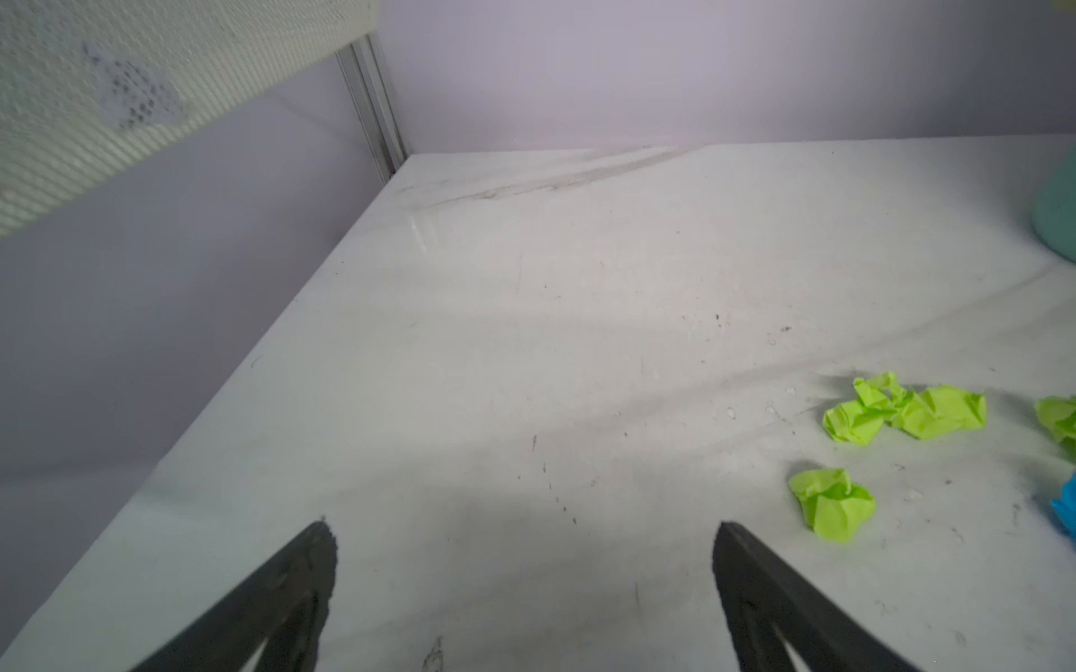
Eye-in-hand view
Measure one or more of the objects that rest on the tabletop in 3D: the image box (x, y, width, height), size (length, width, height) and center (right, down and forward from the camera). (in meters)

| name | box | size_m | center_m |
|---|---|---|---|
| crumpled green paper | [788, 469, 88, 74] | [0.024, 0.017, 0.022] | [0.110, 0.060, 0.147] |

